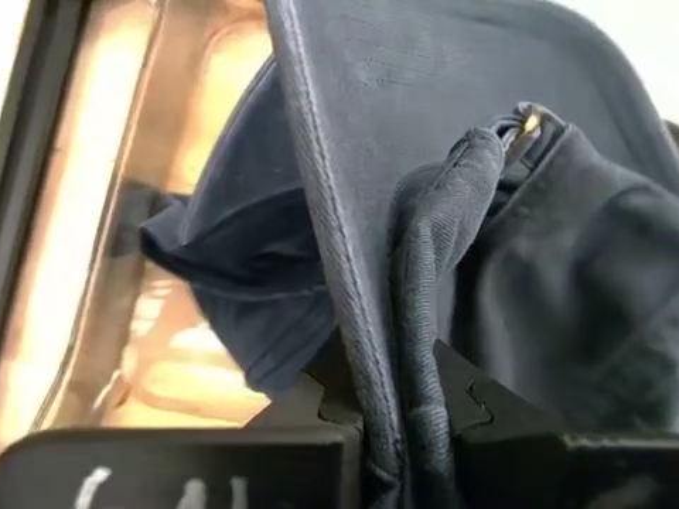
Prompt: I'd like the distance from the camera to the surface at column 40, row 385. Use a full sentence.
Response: The picture puts the surface at column 40, row 385 at a depth of 0.244 m.

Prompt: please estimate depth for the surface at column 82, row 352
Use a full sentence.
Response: The camera is separated from the surface at column 82, row 352 by 0.251 m.

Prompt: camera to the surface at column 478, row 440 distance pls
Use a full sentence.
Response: The surface at column 478, row 440 sits 0.053 m from the camera.

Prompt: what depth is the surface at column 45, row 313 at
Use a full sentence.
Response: Relative to the camera, the surface at column 45, row 313 sits at a depth of 0.247 m.

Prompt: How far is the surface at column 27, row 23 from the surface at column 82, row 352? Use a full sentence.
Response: The surface at column 82, row 352 lies at a distance from the surface at column 27, row 23 of about 0.173 m.

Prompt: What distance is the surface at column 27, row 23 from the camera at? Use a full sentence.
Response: From the lens, the surface at column 27, row 23 is about 0.232 m away.

